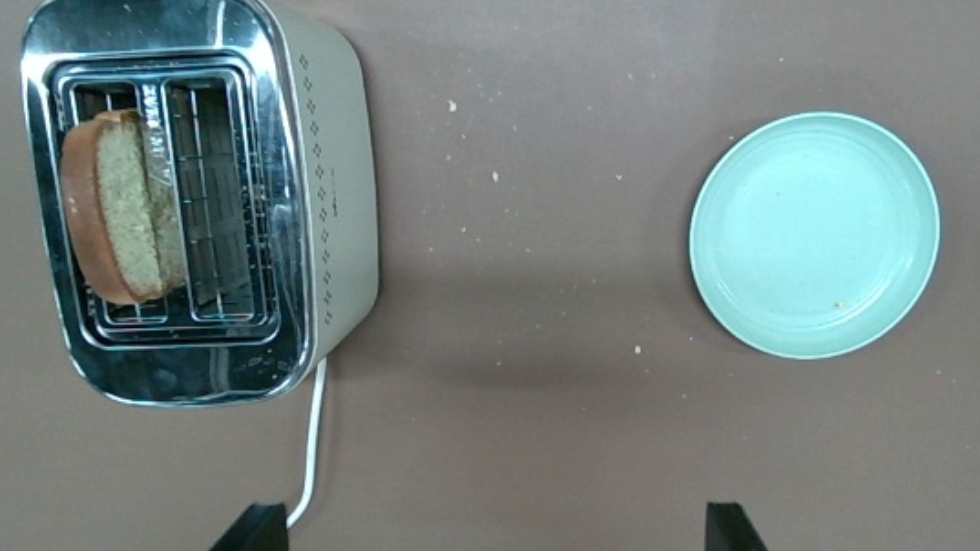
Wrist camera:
How far forward of the tool tip is the slice at <119, 210>, along the tool axis (cm)? Return JSON.
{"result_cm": 21.3}

Looking at the image, how far left or right of the fingertips is the slice at <119, 210> (cm)? Return JSON. Use signs: + is right.
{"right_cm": -21.5}

Is the gripper more to the left than the toaster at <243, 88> is? Return JSON.
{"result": false}

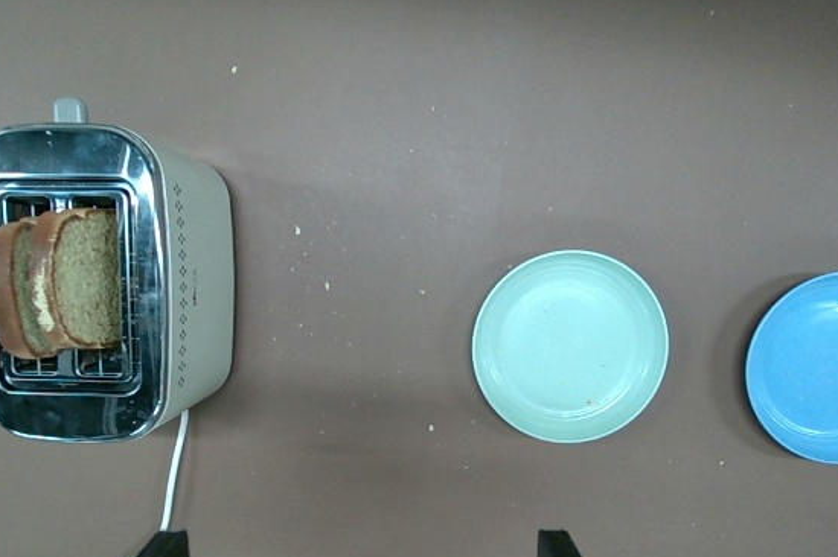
How far forward of the tool tip is the slice at <20, 334>, along the tool axis (cm)? Return JSON.
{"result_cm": 25.6}

Looking at the image, how far left or right of the fingertips is the slice at <20, 334> (cm)? Return JSON. Count right as positive.
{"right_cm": -26.2}

Is the gripper more to the left than the toaster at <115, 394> is? Return JSON.
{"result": false}

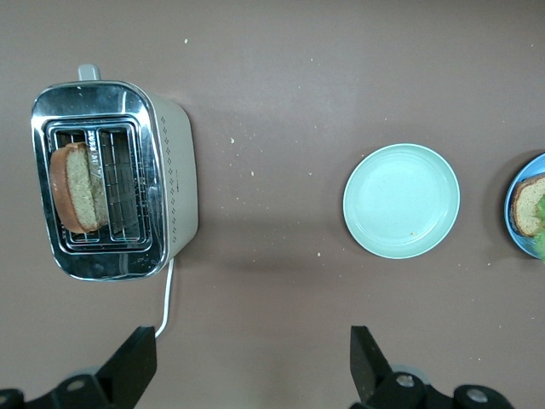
How far forward of the tool tip is the slice at <78, 192>, along the tool axis (cm)? Return JSON.
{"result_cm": 21.3}

Looking at the image, how far left or right of the fingertips is the slice at <78, 192> (cm)? Return JSON. Use signs: + is right.
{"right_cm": -21.3}

Is the gripper more to the left than the toaster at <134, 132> is? Return JSON.
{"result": false}

